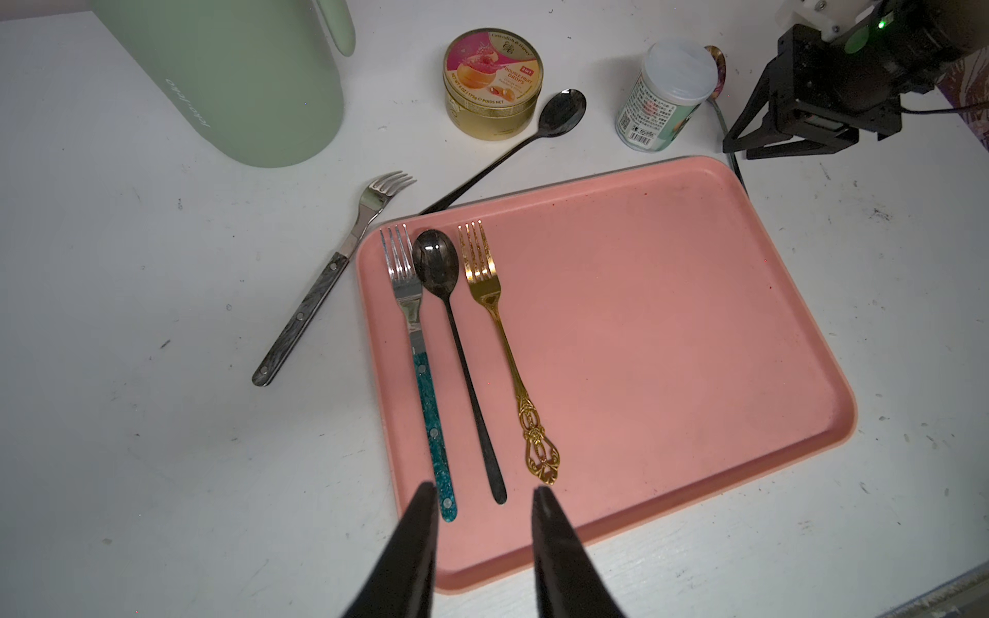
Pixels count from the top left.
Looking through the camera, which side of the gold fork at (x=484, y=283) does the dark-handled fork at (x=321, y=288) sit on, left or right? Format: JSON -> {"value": "left"}
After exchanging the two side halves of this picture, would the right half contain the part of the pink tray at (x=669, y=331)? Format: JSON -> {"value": "no"}
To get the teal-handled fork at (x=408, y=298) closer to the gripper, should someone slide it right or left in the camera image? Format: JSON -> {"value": "right"}
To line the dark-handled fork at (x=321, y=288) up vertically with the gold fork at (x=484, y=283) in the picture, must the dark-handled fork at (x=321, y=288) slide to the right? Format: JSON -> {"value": "yes"}
